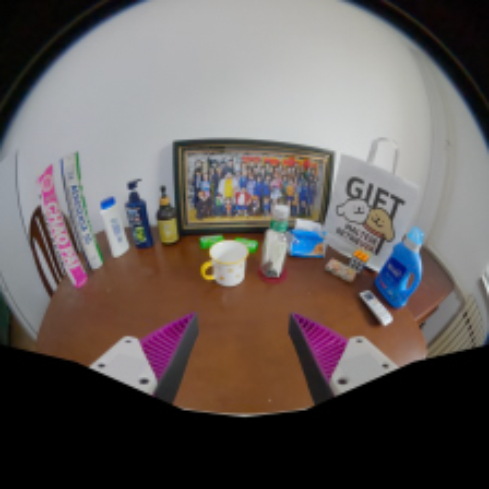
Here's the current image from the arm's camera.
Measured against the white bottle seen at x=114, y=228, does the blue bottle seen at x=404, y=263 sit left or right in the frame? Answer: right
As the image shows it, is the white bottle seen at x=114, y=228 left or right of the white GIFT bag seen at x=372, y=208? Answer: left
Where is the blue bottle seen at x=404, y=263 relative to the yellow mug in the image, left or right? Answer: right
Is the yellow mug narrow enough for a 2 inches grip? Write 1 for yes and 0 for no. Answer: 0
